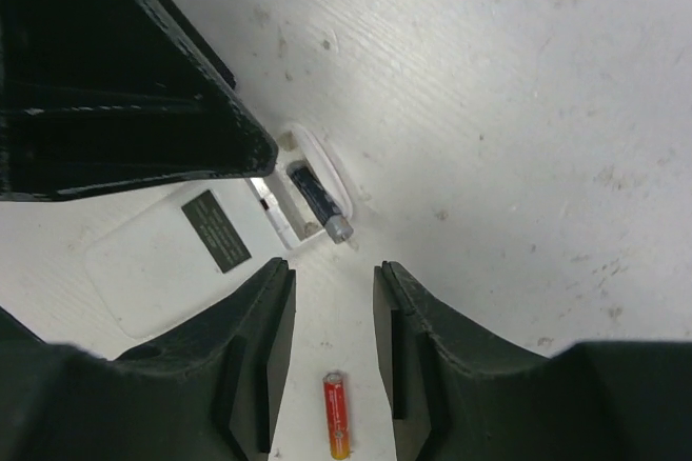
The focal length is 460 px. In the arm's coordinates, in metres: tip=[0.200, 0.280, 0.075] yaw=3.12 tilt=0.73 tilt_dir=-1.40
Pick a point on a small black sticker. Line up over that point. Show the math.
Small black sticker: at (219, 237)
Going straight down, the gripper lands at: (358, 227)
Gap right in the picture ≈ -0.062 m
Gap up in the picture ≈ -0.004 m
Picture right, in the arm's axes = (cos(yaw), sin(yaw)) = (cos(3.12), sin(3.12)) = (-1.000, 0.022)
Picture up, in the arm's axes = (-sin(yaw), cos(yaw)) = (-0.022, -1.000)
Move = gap right · picture right + gap up · picture up = -0.062 · (-1.000, 0.022) + (-0.004) · (-0.022, -1.000) = (0.062, 0.003) m
New position = tip + move = (0.200, 0.280) + (0.062, 0.003) = (0.262, 0.283) m
Length of the move = √(0.062² + 0.003²) = 0.062 m
Lined up already (within 0.02 m)? 0.062 ≥ 0.02, so no
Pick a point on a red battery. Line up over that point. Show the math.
Red battery: at (334, 389)
Going straight down, the gripper lands at: (358, 227)
Gap right in the picture ≈ -0.010 m
Gap up in the picture ≈ -0.082 m
Picture right, in the arm's axes = (cos(yaw), sin(yaw)) = (cos(3.12), sin(3.12)) = (-1.000, 0.022)
Picture up, in the arm's axes = (-sin(yaw), cos(yaw)) = (-0.022, -1.000)
Move = gap right · picture right + gap up · picture up = -0.010 · (-1.000, 0.022) + (-0.082) · (-0.022, -1.000) = (0.012, 0.082) m
New position = tip + move = (0.200, 0.280) + (0.012, 0.082) = (0.212, 0.362) m
Length of the move = √(0.012² + 0.082²) = 0.083 m
Lined up already (within 0.02 m)? 0.083 ≥ 0.02, so no
